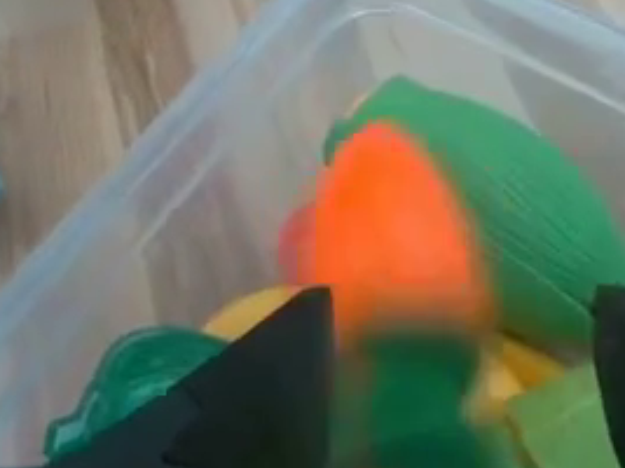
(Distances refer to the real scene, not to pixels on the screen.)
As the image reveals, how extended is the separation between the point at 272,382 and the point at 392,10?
0.484 ft

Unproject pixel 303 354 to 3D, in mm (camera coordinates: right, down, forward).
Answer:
(-1, 13, 86)

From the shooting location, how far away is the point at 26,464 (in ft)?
0.549

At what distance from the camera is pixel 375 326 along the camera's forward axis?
0.145 m

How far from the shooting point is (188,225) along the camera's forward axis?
24.3 cm

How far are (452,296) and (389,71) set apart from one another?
9.0 centimetres

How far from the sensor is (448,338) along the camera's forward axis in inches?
5.70

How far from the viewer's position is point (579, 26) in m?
0.178

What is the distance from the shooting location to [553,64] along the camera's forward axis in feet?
0.617

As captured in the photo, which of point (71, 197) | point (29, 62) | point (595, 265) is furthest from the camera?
point (29, 62)

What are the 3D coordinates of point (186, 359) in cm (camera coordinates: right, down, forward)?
(-2.4, 2.4, 15.3)

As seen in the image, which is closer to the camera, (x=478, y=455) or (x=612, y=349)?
(x=612, y=349)

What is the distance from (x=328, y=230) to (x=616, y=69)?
83 mm

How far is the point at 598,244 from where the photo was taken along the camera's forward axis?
0.600 ft

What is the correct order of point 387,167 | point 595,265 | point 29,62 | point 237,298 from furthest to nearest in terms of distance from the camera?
1. point 29,62
2. point 237,298
3. point 595,265
4. point 387,167

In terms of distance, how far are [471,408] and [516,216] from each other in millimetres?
59

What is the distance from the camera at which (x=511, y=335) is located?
18.9 centimetres

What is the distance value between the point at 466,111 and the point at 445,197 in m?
0.044

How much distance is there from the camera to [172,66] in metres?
0.273

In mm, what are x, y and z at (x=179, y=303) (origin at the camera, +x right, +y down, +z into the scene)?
(-39, 20, 232)

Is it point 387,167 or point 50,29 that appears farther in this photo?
point 50,29

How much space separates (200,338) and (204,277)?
0.075 meters
